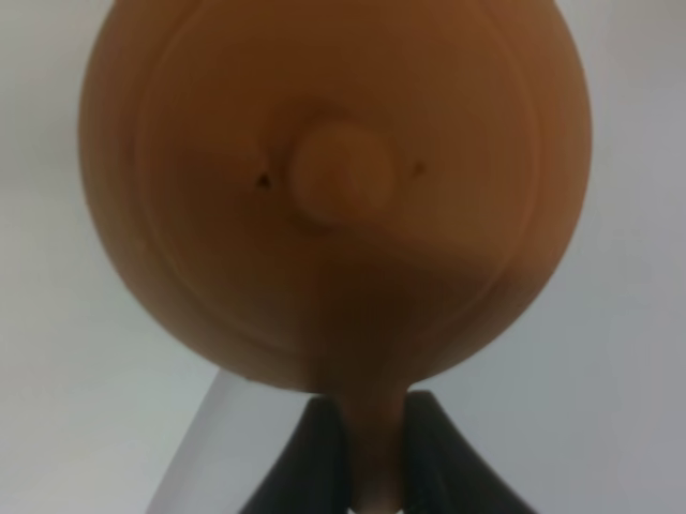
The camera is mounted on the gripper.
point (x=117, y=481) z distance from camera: 0.39 m.
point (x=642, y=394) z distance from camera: 0.37 m.
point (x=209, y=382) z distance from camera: 0.39 m.
